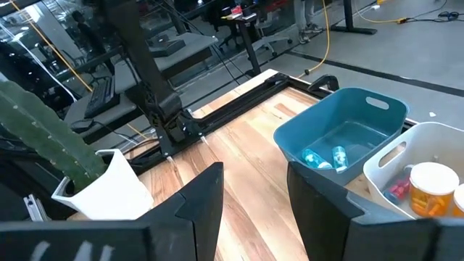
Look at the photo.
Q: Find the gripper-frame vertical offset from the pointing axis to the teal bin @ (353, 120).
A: The up/down move of the end effector in its own frame that lines it up with the teal bin @ (353, 120) is 9.7 cm down.
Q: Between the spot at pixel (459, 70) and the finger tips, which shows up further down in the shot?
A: In the shot, the finger tips appear further down.
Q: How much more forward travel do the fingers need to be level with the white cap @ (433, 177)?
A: 15.2 cm or so.
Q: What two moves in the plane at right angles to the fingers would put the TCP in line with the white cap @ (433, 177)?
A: The move is 23.2 cm right and 9.9 cm down.
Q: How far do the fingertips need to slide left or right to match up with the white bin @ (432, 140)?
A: From here, 27.5 cm right.
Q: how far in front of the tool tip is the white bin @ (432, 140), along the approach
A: Approx. 21.8 cm.
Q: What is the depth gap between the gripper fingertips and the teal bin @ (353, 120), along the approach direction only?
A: Roughly 37.1 cm.
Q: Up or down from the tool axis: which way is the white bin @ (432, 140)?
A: For pointing at the white bin @ (432, 140), the required vertical shift in the gripper frame is down.
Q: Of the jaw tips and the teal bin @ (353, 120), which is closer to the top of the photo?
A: The teal bin @ (353, 120) is closer to the top edge than the jaw tips.
